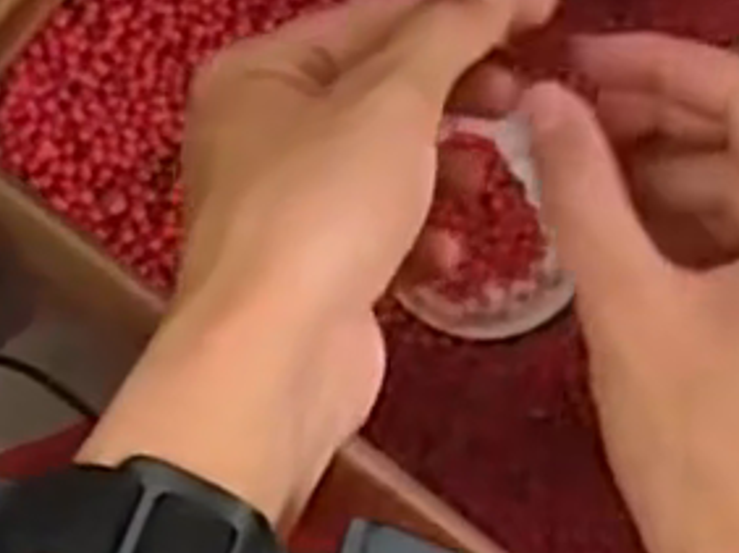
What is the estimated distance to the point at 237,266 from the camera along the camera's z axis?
0.36m

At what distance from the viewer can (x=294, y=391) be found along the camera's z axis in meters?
0.36

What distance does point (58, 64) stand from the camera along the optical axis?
0.73 meters

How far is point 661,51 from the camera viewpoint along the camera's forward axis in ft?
1.42

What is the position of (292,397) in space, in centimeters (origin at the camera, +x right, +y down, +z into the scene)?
(-1.7, 2.6, 36.0)

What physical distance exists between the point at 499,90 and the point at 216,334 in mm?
140

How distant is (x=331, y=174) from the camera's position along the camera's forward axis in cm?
37.4

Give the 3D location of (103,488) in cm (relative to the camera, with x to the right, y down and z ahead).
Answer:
(-5.4, 4.3, 34.2)

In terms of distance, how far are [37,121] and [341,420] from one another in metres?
0.38

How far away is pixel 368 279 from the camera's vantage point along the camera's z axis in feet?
1.25

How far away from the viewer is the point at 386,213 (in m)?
0.38

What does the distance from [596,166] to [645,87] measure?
3.1cm

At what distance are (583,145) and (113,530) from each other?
0.16 meters

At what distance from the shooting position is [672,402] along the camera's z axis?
40.3 cm

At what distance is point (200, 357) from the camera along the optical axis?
0.35m

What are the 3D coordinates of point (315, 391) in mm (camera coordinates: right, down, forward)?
(-12, 25, 369)
